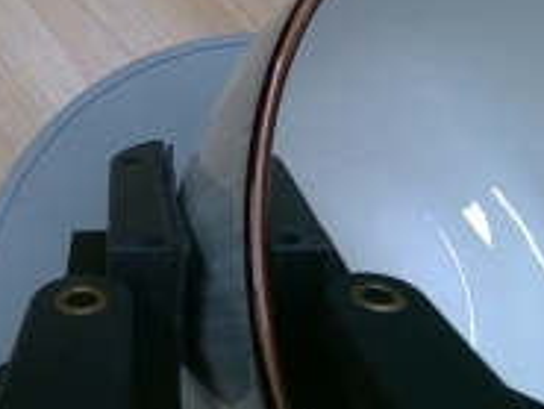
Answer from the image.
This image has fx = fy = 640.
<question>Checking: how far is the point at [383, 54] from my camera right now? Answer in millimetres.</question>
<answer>Around 142 mm.</answer>
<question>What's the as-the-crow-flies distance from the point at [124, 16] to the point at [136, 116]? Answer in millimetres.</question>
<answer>Roughly 35 mm.</answer>
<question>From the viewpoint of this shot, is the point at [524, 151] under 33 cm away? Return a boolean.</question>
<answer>true</answer>
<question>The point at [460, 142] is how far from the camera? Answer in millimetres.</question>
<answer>162 mm.</answer>
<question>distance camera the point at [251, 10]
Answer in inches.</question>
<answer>The depth is 7.4 in.</answer>
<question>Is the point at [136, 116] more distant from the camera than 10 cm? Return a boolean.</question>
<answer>true</answer>
